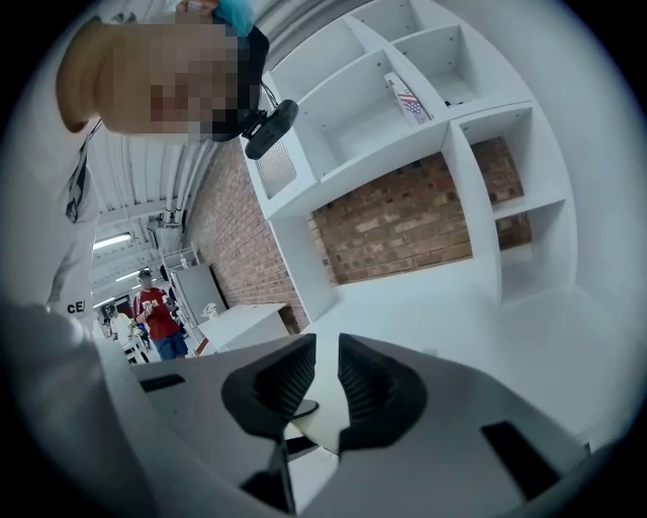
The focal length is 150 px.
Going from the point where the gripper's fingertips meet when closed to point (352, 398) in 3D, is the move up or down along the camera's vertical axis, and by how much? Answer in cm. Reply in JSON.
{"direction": "down", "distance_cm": 4.2}

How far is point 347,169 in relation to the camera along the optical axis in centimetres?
41.1

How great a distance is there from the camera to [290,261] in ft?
2.151

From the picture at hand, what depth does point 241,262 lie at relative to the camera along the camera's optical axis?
4.855ft

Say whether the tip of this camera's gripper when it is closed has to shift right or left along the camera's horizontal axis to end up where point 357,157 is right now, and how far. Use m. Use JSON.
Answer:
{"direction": "right", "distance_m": 0.090}

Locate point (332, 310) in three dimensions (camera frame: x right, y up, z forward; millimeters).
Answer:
(24, -253, 738)

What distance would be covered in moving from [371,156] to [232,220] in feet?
4.814

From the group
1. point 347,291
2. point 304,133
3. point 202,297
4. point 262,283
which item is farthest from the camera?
point 202,297

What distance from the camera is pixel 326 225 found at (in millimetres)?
832

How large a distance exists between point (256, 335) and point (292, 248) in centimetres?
71.7

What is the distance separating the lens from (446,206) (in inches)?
20.24

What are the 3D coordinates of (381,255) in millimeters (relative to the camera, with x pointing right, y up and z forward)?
(265, 18, 720)

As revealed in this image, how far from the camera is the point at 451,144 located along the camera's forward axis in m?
0.292

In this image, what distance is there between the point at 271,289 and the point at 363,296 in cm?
89.9

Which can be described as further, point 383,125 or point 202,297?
point 202,297

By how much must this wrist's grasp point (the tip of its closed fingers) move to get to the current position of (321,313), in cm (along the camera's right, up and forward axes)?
(-1.9, -21.4, 62.6)

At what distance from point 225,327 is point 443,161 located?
174.9 cm

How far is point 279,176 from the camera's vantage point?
0.524 meters

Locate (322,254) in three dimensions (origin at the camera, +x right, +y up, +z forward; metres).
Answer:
(-0.025, 0.028, 0.900)

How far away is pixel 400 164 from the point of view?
0.481 meters

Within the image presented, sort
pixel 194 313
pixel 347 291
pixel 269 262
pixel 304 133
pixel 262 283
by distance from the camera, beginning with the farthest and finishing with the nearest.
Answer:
pixel 194 313 > pixel 262 283 > pixel 269 262 > pixel 347 291 > pixel 304 133

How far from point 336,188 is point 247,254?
1.169 m

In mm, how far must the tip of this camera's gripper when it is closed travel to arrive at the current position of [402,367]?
64

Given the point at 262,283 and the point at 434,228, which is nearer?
the point at 434,228

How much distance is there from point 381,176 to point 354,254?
401 millimetres

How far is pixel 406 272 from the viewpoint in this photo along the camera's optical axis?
2.011ft

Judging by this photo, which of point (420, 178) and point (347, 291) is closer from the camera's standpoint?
point (420, 178)
